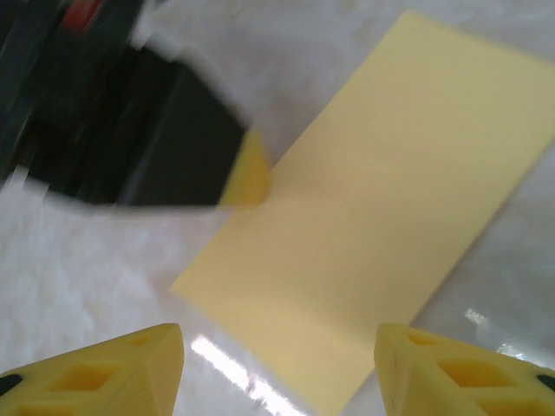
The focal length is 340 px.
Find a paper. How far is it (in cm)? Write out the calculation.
Pixel: (390, 185)
Opposite edges: (253, 352), (510, 49)
Span in the image = sqrt((510 - 253)**2 + (352 - 49)**2) = 397 px
Real span ~ 20.5 cm
Depth = focal length * real span / span in the image = 340 * 20.5 / 397 = 17.6 cm
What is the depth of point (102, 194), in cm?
11.2
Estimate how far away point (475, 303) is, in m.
0.152
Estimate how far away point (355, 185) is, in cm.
18.4
